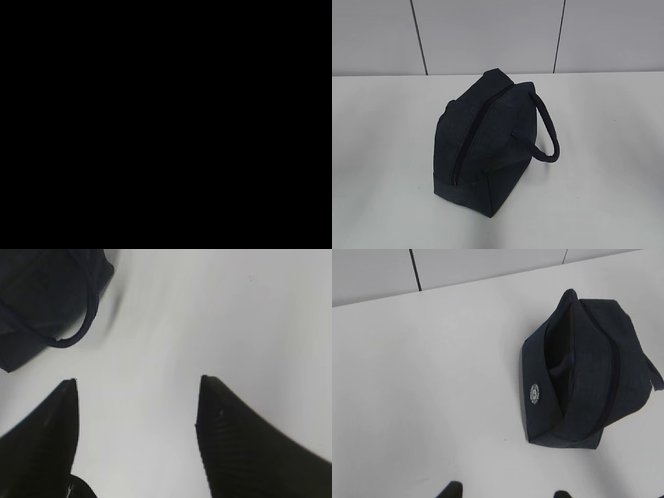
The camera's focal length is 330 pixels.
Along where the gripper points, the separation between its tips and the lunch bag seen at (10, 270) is 26 centimetres.
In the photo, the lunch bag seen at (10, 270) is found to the left of the gripper.
